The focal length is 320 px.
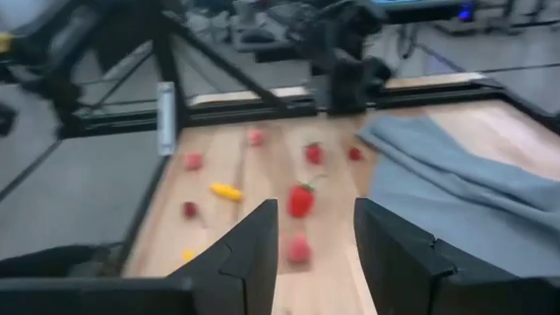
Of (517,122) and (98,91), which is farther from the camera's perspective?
(98,91)

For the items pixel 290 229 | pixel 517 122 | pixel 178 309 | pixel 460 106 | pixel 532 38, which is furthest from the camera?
pixel 532 38

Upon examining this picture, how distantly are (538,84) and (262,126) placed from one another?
3.301m

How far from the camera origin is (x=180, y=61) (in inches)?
25.16

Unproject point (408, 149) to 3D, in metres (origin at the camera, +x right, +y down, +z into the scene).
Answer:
(0.227, -0.015, 0.555)

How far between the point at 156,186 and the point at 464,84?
28.73 inches

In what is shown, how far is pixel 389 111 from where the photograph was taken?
0.709 meters

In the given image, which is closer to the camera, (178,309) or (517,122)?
(178,309)

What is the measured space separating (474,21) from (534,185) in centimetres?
510.9

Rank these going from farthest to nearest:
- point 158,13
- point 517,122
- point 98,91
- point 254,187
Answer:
point 98,91 → point 517,122 → point 158,13 → point 254,187

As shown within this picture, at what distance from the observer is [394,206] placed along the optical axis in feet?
1.495

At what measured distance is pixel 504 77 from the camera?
304.6cm

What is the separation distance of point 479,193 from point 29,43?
32.35 inches

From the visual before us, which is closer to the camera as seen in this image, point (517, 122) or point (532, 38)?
point (517, 122)

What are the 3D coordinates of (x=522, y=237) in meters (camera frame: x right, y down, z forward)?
(0.301, 0.100, 0.387)

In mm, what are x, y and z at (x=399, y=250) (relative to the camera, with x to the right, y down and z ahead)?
(27, 21, 72)

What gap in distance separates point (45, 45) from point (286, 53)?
63.9 centimetres

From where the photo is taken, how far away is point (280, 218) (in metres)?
0.458

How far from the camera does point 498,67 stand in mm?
3240

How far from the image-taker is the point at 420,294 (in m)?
0.063

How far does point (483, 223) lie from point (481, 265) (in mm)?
423

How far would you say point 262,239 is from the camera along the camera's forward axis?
0.245ft

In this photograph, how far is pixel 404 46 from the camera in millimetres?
1487
